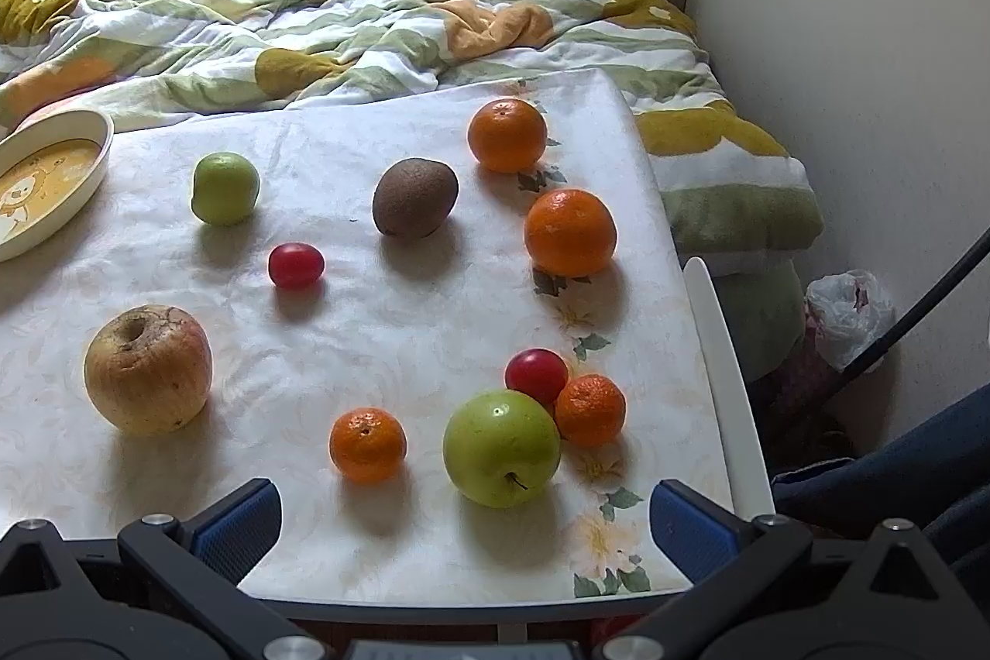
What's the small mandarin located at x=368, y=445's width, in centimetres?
3.7 cm.

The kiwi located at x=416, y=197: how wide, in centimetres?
5.1 cm.

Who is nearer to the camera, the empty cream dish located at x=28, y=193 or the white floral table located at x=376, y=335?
The white floral table.

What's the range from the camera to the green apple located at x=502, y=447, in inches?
9.6 in.

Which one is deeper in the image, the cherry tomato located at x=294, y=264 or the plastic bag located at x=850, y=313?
The plastic bag.

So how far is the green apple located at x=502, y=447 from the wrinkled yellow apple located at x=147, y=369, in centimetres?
17.0 cm.

